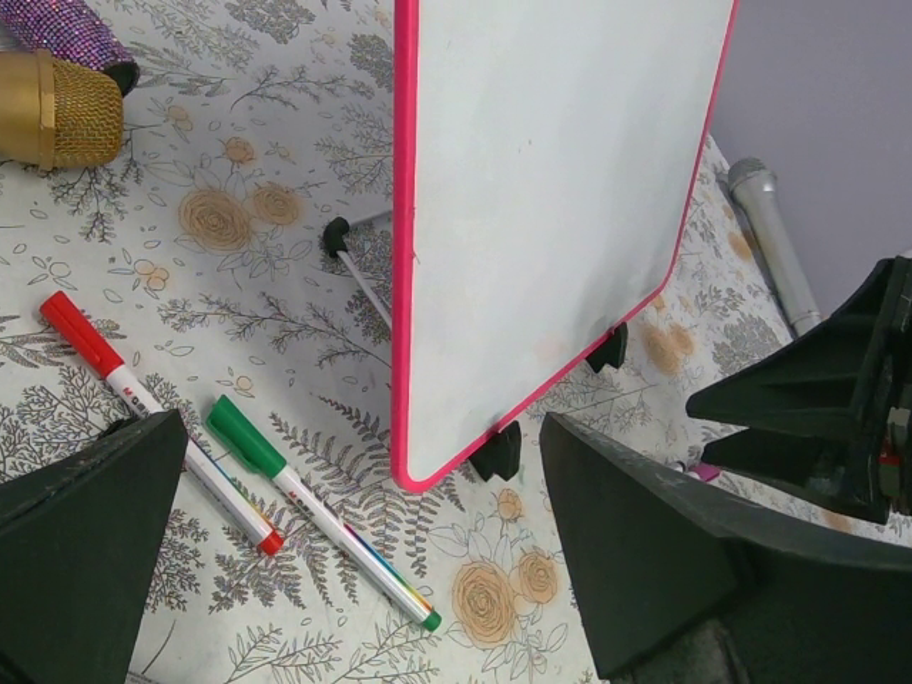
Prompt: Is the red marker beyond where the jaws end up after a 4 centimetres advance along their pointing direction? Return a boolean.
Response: true

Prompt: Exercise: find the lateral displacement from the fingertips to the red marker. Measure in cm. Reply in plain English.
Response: 12.2 centimetres to the left to line up with the red marker.

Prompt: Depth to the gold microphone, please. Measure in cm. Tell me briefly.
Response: Looks like 24.6 centimetres.

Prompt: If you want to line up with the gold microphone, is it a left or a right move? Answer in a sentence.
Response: The answer is left.

